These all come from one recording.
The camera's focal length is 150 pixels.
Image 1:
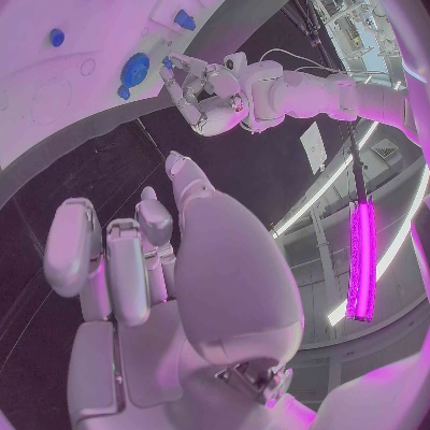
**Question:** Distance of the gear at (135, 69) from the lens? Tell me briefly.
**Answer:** Approximately 0.177 m.

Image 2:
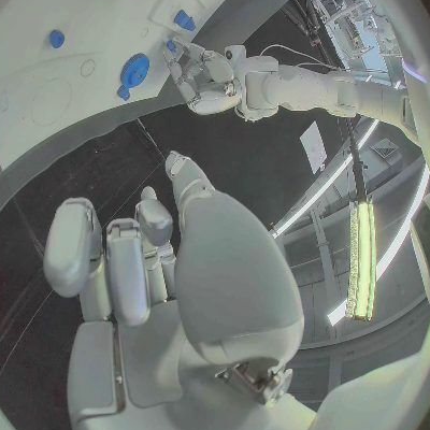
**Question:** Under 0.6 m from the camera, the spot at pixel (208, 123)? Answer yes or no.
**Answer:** no

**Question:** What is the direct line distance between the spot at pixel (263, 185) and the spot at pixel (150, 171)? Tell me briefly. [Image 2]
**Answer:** I'd say 0.825 m.

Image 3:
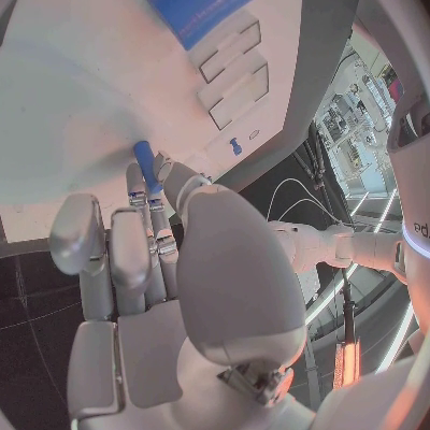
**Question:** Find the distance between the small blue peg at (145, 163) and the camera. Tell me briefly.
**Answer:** Approximately 0.114 m.

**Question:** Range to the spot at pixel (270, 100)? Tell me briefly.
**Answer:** 0.183 m, roughly.

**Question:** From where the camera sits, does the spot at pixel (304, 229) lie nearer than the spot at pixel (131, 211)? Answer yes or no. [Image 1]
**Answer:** no

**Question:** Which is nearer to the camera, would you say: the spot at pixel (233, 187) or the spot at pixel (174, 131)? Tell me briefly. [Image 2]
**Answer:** Should be the spot at pixel (174, 131).

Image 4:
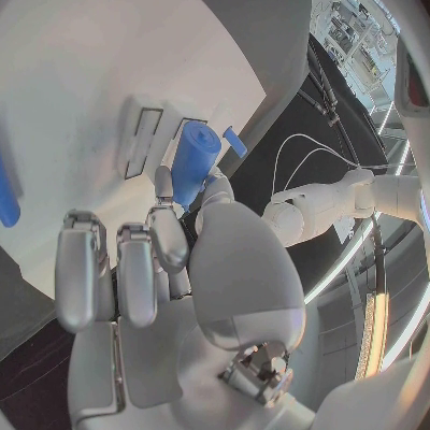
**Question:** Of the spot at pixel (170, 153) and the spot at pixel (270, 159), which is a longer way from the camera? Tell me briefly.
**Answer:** Farther: the spot at pixel (270, 159)

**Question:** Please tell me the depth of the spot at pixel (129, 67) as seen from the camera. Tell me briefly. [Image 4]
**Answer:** Roughly 0.054 m.

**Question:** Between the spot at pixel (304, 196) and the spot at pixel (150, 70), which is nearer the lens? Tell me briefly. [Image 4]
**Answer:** Pretty sure it's the spot at pixel (150, 70).

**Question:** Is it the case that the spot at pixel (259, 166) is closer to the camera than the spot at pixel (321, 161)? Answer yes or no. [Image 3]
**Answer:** yes

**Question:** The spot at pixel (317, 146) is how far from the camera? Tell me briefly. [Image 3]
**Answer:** 0.616 m.

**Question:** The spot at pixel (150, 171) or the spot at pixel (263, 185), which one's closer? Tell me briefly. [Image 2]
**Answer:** The spot at pixel (150, 171) is closer.

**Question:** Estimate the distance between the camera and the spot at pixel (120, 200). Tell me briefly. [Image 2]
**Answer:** Estimated at 0.667 m.

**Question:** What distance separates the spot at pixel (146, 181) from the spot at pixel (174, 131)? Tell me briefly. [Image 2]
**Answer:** Approximately 0.343 m.

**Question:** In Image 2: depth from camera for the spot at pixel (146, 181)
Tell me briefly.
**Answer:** Looks like 0.818 m.

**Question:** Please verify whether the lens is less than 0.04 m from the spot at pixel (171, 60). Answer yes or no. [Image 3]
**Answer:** no

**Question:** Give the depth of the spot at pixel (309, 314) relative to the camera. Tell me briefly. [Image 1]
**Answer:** Roughly 2.096 m.

